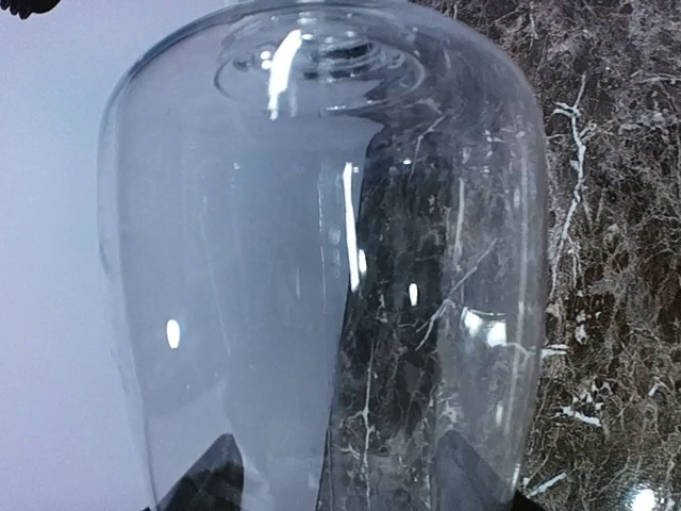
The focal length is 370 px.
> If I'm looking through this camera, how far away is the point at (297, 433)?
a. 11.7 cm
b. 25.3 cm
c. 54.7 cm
c. 54.7 cm
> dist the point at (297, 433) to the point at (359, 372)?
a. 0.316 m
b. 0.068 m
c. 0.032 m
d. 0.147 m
d. 0.147 m
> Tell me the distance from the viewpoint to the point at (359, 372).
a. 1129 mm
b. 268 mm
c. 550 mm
c. 550 mm
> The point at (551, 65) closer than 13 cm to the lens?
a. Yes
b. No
b. No
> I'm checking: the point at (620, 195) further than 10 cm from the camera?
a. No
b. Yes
b. Yes
